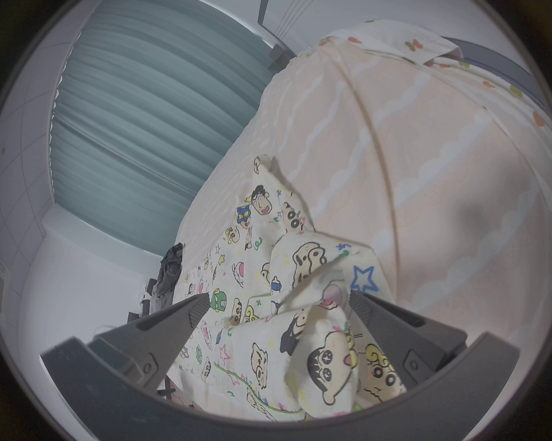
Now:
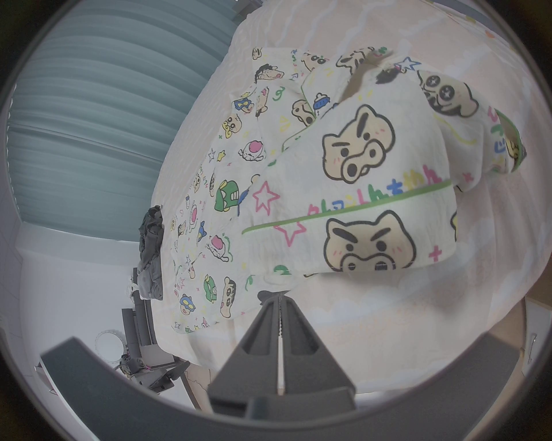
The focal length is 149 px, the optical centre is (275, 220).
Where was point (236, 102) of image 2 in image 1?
[239, 211]
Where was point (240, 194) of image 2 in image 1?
[227, 305]
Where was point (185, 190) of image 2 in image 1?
[200, 255]
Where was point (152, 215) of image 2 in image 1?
[174, 252]
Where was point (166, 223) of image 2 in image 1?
[183, 267]
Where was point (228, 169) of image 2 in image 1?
[222, 278]
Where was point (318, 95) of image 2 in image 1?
[275, 277]
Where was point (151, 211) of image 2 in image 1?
[174, 249]
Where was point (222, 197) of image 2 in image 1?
[215, 300]
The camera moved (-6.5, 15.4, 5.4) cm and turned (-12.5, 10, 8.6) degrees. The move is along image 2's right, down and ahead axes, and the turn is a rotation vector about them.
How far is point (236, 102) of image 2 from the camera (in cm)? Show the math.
Match in image 1: (239, 211)
Lens distortion: too large to triangulate
Depth ≈ 23.2 cm
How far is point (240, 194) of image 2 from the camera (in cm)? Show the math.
Match in image 1: (227, 305)
Lens distortion: too large to triangulate
Depth ≈ 20.6 cm
